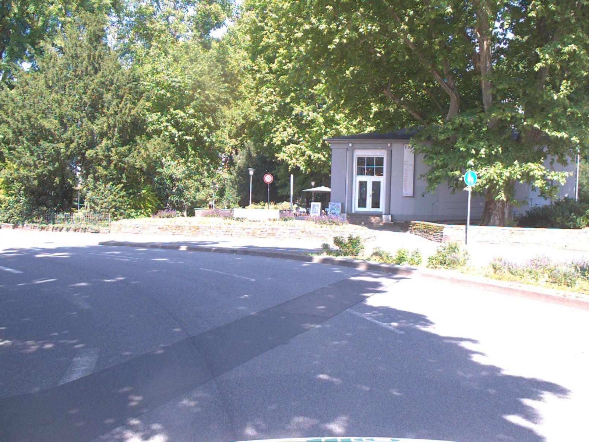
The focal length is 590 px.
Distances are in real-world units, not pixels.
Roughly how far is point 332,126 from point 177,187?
25.7 metres

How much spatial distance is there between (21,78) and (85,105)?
10.5ft

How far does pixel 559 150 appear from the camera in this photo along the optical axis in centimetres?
2887

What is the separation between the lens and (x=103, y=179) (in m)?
32.1

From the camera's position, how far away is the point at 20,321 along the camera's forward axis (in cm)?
862

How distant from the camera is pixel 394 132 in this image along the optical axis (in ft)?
131

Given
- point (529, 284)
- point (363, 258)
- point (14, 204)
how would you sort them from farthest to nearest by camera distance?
point (14, 204) → point (363, 258) → point (529, 284)

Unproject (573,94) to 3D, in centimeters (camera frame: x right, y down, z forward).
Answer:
(1365, -587, 2847)

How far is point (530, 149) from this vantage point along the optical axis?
93.4ft

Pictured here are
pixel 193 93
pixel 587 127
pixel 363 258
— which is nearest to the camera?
pixel 363 258

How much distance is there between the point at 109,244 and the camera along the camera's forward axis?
24.8 meters

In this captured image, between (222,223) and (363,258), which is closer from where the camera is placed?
(363,258)

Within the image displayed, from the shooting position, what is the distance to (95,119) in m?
32.6

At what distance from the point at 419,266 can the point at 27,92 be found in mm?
24319

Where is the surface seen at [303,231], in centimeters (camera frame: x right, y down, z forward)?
(39, 45, 2636)

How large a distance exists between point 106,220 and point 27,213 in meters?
5.14

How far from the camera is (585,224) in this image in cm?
2941

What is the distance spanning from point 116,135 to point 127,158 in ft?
4.22

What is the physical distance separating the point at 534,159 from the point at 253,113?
3013cm

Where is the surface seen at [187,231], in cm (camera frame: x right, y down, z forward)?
(-518, 48, 2905)

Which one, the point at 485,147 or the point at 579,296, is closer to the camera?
the point at 579,296

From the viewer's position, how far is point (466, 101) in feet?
111

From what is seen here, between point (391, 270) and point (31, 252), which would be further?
point (31, 252)
